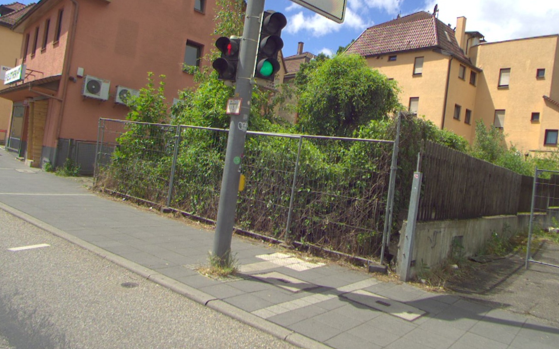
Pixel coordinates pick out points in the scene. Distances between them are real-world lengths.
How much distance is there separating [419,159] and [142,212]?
6.09m

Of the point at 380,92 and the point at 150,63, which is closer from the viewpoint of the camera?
the point at 380,92

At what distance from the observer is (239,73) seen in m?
5.46

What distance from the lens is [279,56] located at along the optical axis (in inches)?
208

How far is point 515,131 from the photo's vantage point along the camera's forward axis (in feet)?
106

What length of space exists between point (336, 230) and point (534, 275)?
410cm

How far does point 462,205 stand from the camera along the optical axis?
25.8 ft

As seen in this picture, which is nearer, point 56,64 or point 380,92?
point 380,92

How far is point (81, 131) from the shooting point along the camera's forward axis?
16.4 m

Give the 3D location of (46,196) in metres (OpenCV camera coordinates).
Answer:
(-5.29, 0.48, 10.03)

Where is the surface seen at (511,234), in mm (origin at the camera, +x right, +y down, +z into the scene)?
(6622, 1640, 12097)

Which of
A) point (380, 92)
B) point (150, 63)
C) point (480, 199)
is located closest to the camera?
point (480, 199)

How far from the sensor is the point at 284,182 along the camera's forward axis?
7.90 m

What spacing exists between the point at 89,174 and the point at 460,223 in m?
12.8

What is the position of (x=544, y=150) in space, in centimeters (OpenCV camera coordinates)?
(1885, -163, 3000)

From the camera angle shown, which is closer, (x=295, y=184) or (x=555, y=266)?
(x=295, y=184)

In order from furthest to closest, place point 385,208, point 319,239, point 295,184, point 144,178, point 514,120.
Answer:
point 514,120 → point 144,178 → point 295,184 → point 319,239 → point 385,208

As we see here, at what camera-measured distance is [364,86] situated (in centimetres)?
1150

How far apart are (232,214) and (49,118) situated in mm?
13888

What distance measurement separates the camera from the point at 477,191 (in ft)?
28.5

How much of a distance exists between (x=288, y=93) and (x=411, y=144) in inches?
251

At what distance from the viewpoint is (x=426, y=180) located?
6359mm

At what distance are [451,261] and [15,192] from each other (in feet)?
31.4
